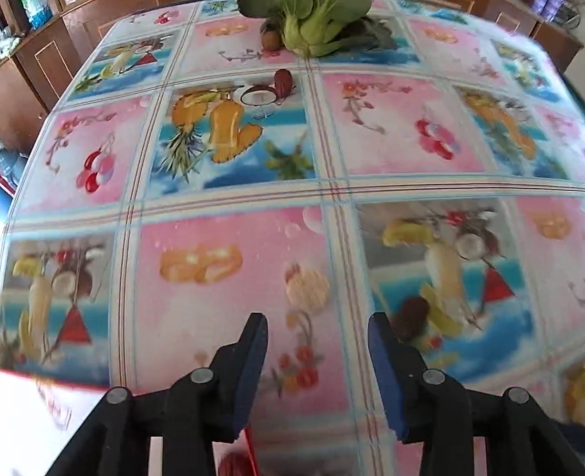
Query: Can you measure the point at (x=294, y=122) to the point at (x=410, y=389)?
a. 34 centimeters b. 56 centimeters c. 20 centimeters d. 92 centimeters
Result: c.
Query: the point at (x=154, y=172) vs the point at (x=319, y=315), which is further away
a. the point at (x=319, y=315) b. the point at (x=154, y=172)
Result: b.
Query: Tell me the distance between the camera and the point at (x=410, y=389).
a. 2 centimeters b. 7 centimeters c. 4 centimeters
Result: b.
Query: What's the camera's distance to the point at (x=553, y=302)?
a. 16 centimeters b. 3 centimeters c. 7 centimeters d. 34 centimeters
Result: a.
Query: Give the depth of the point at (x=257, y=286) relative to the camera.
a. 10 centimeters b. 17 centimeters
Result: b.
Query: For my depth test, please say which of the point at (x=486, y=75) and the point at (x=294, y=122) is the farther object.
a. the point at (x=294, y=122) b. the point at (x=486, y=75)
Result: b.
Query: what's the real distance the point at (x=553, y=302) to the point at (x=257, y=286)
a. 13 centimeters b. 22 centimeters
Result: b.
